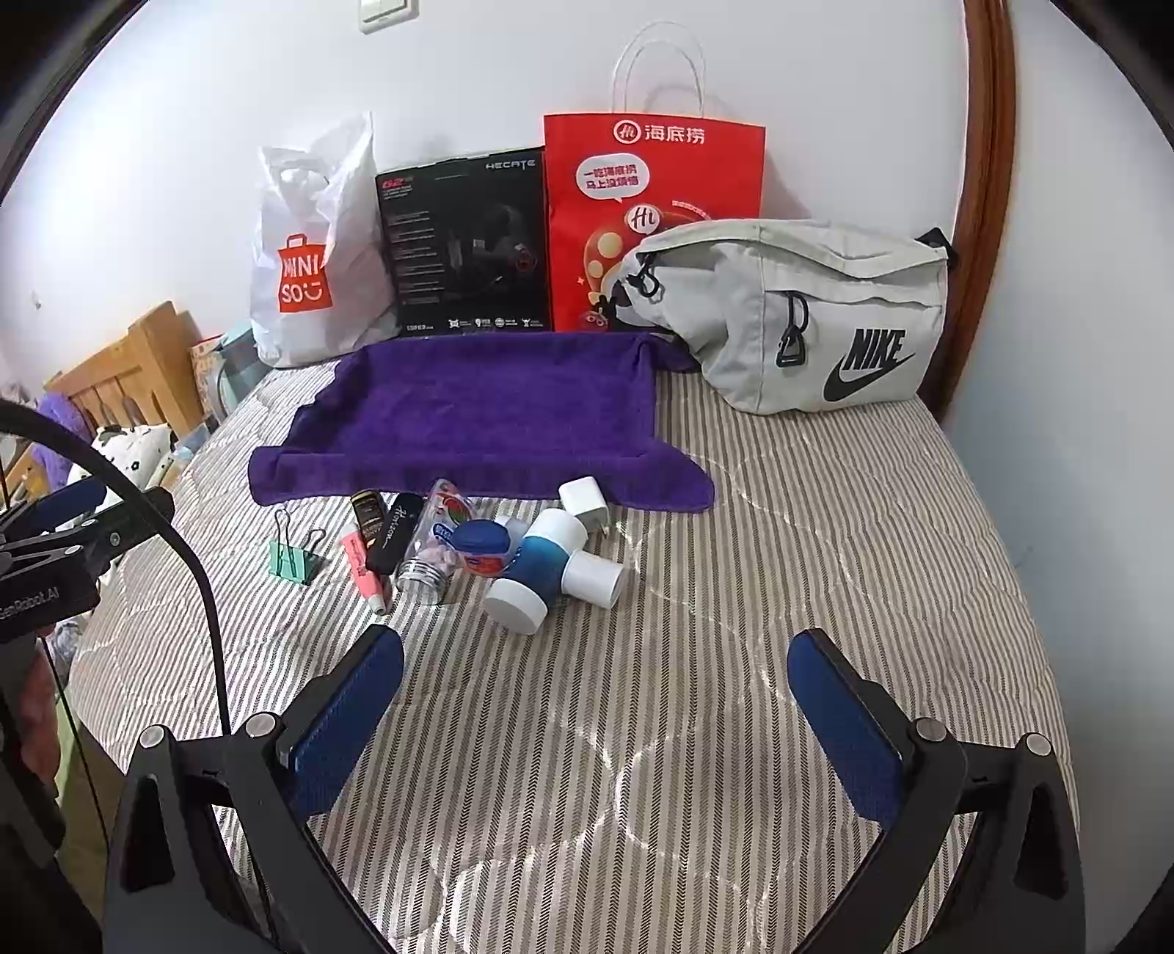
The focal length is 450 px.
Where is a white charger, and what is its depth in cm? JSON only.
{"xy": [584, 500], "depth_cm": 30.2}
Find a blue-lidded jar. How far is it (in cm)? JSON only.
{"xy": [481, 547], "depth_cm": 27.0}
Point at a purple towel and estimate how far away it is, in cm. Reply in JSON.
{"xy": [485, 412], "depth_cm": 41.2}
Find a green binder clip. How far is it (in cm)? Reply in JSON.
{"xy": [294, 558], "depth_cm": 28.2}
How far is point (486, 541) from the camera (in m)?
0.270
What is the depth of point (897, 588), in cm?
26.9
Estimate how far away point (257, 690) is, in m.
0.218
